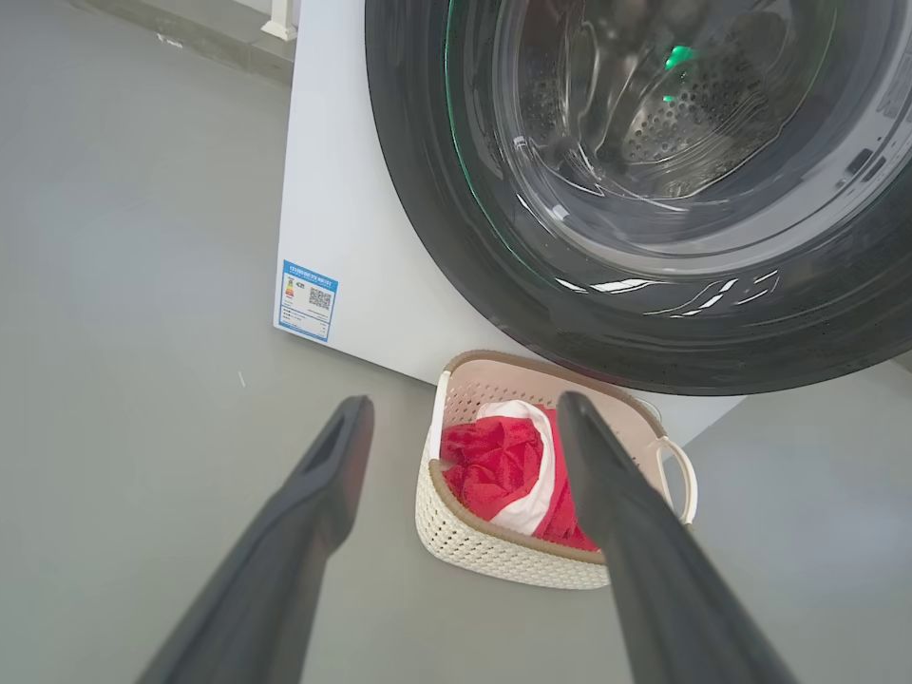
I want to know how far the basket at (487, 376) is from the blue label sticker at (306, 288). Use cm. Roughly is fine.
24

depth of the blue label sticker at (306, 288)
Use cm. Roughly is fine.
56

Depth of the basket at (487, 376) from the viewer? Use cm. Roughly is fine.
56

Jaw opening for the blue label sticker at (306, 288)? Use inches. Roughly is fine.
3

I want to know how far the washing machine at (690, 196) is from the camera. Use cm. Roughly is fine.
45

